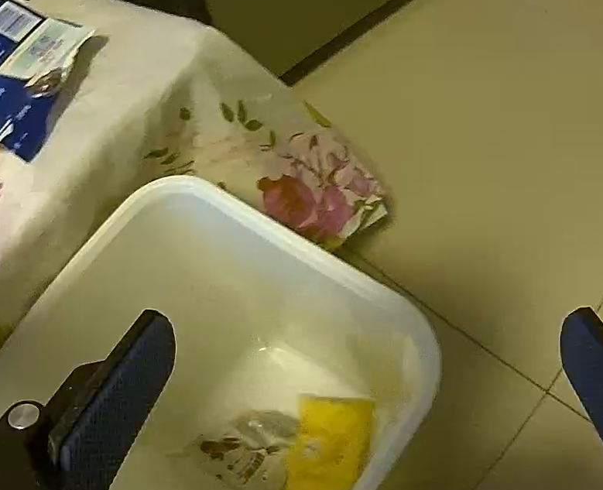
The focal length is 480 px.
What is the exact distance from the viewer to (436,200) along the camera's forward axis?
22.01 inches

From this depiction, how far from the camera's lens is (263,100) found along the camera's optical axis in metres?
0.344

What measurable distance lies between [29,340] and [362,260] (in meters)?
0.370

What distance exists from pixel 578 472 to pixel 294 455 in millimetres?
279

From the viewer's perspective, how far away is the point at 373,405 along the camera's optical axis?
435mm

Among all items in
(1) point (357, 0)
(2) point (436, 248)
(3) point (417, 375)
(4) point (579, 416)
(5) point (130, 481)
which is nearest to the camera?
(3) point (417, 375)

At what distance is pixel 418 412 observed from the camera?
204mm

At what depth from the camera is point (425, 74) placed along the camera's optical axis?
2.192 ft

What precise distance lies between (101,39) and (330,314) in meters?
0.270

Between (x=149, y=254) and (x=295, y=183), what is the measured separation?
0.131 metres

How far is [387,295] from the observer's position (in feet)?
0.774

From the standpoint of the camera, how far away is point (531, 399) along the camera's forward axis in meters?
0.426

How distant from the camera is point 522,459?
40.0 centimetres

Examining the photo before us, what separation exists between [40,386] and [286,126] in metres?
0.272

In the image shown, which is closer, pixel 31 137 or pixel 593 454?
pixel 31 137

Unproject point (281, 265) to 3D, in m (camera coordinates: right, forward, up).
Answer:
(-0.012, 0.288, -0.012)

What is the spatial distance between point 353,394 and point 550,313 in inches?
8.96

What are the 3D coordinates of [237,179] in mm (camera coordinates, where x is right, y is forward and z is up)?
(-48, 351, 48)

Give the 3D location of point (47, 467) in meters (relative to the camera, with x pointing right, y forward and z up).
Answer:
(-0.044, 0.066, -0.039)

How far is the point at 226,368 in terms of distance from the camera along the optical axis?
473mm

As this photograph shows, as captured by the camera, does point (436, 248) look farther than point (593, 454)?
Yes

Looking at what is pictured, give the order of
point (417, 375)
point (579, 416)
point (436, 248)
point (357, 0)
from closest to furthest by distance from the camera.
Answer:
point (417, 375) → point (579, 416) → point (436, 248) → point (357, 0)

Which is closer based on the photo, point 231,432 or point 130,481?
point 130,481
